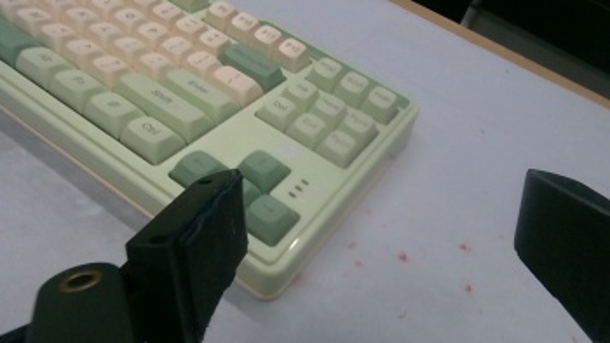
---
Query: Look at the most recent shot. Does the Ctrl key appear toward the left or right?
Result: left
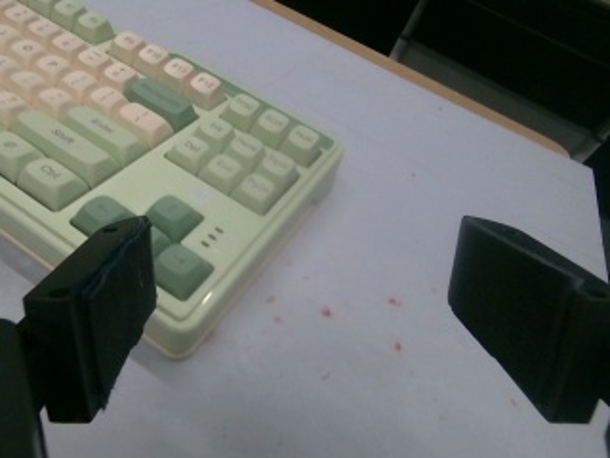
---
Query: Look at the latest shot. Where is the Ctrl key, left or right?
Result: left
